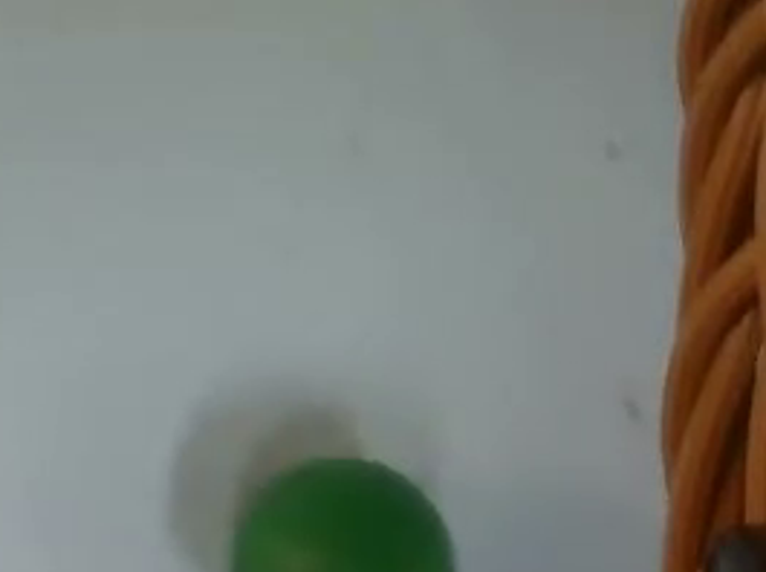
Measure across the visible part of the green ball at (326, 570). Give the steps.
Physical size ~ 4.4 cm
Endpoints: (232, 570), (452, 570)
Size in the image = 452 - 232 = 220 px
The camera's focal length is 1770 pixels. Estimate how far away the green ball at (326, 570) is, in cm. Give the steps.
Depth = focal length * physical size / size in the image = 1770 * 4.4 / 220 = 35.4 cm
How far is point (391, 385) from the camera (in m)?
0.381
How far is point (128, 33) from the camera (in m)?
0.343
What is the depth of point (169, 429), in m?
0.359
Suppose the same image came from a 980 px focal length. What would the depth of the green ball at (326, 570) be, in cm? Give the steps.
Depth = focal length * physical size / size in the image = 980 * 4.4 / 220 = 19.6 cm
